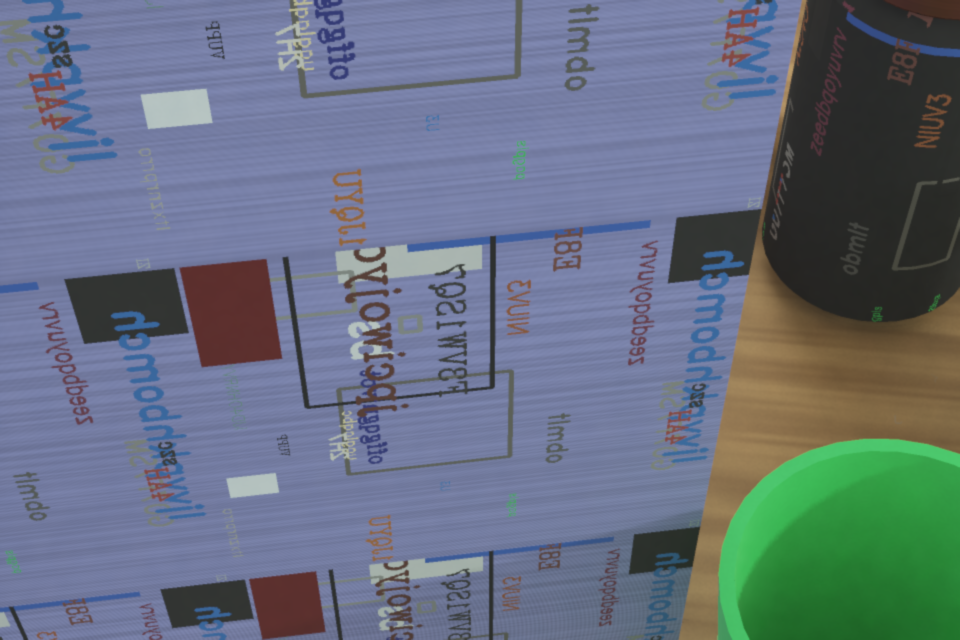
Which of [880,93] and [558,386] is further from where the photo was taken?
[880,93]

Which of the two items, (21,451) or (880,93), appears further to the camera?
(880,93)

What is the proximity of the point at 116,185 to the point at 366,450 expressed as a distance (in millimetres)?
80

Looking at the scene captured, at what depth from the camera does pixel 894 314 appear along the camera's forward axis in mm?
474

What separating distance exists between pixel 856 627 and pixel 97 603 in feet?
0.557

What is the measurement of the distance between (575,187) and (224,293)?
5.7cm

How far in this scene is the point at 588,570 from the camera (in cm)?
34.0

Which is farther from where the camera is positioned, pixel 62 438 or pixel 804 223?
pixel 804 223

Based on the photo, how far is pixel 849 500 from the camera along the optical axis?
13.53 inches

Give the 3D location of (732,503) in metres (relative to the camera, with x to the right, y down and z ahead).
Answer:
(0.068, 0.050, 0.446)

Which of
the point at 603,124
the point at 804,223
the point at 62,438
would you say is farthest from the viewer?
the point at 804,223

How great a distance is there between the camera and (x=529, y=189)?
0.248 m

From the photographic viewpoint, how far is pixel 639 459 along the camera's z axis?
31.0 cm

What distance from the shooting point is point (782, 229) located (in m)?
0.475

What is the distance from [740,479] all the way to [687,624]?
0.048 m

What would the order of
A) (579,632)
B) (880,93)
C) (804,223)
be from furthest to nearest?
(804,223) → (880,93) → (579,632)

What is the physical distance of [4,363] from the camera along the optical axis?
10.38 inches

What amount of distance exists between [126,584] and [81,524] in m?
0.023

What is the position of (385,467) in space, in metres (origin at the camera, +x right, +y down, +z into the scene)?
(-0.017, 0.027, 0.301)

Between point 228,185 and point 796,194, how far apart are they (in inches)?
9.99

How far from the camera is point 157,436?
28.4 centimetres

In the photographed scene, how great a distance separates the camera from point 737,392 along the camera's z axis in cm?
46.9

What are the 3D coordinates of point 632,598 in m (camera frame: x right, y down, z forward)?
(0.033, 0.059, 0.352)
